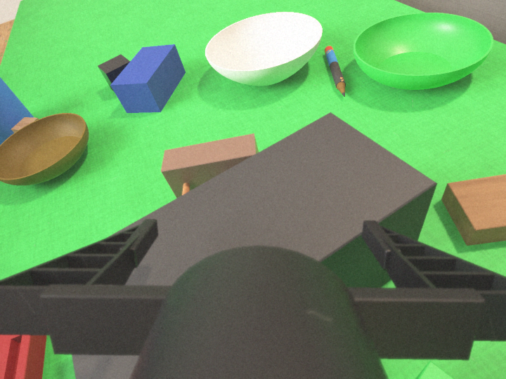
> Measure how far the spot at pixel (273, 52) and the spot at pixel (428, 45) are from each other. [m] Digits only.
0.207
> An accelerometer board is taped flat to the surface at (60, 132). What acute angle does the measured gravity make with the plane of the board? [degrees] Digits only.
49
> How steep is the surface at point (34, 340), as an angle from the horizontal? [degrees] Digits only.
90
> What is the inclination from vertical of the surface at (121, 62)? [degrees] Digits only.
89
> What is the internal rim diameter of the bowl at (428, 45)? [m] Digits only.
0.140
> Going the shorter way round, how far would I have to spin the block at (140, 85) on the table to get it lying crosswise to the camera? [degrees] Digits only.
77
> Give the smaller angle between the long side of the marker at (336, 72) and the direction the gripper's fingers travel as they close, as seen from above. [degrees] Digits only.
88
